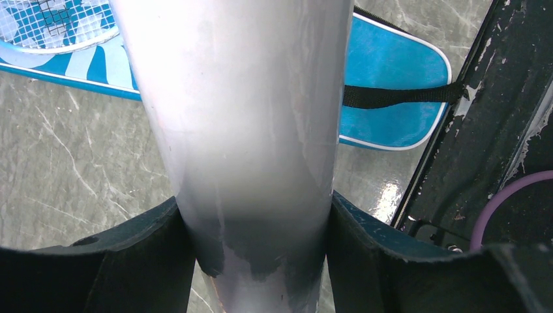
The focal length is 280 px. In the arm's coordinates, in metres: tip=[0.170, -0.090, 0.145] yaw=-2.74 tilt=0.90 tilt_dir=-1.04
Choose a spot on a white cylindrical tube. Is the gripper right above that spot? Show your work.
White cylindrical tube: at (237, 61)
Spot straight below the gripper: (264, 191)
Offset right in the picture ≈ 0.012 m (measured parallel to the ground, though from here the point appears left of the landing spot)
Offset up in the picture ≈ 0.038 m
Picture right, in the arm's axes = (cos(yaw), sin(yaw)) = (cos(-2.74), sin(-2.74)) = (-0.920, -0.391)
Picture up, in the arm's axes = (-sin(yaw), cos(yaw)) = (0.391, -0.920)
Move = offset right · picture right + offset up · picture up = 0.012 · (-0.920, -0.391) + 0.038 · (0.391, -0.920) = (0.004, -0.040) m
New position = tip + move = (0.170, -0.090) + (0.004, -0.040) = (0.174, -0.130) m
Length of the move = √(0.004² + (-0.040)²) = 0.040 m
Lined up (within 0.02 m)? 0.040 ≥ 0.02, so no
